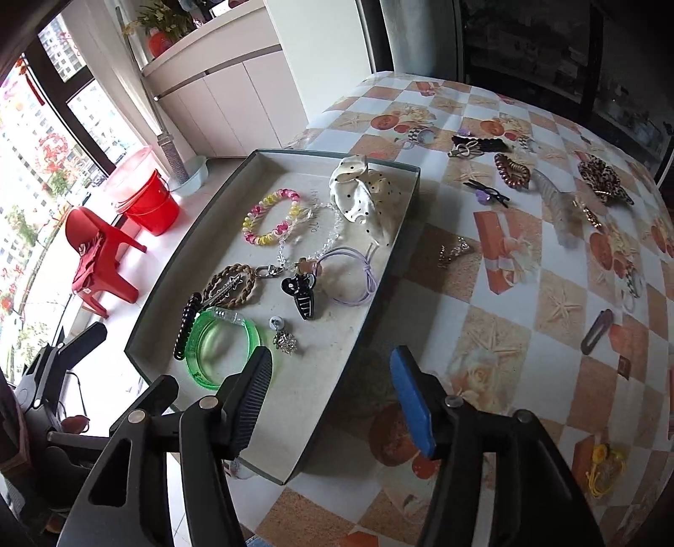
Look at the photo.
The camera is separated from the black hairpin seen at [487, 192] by 22.6 cm.
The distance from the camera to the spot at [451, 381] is 16.8 cm.
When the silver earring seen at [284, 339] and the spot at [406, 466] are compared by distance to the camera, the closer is the spot at [406, 466].
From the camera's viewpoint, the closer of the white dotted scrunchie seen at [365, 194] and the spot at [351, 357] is the spot at [351, 357].
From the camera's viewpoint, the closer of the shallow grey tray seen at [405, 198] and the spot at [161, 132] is the shallow grey tray seen at [405, 198].
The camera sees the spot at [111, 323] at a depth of 107.6 cm.
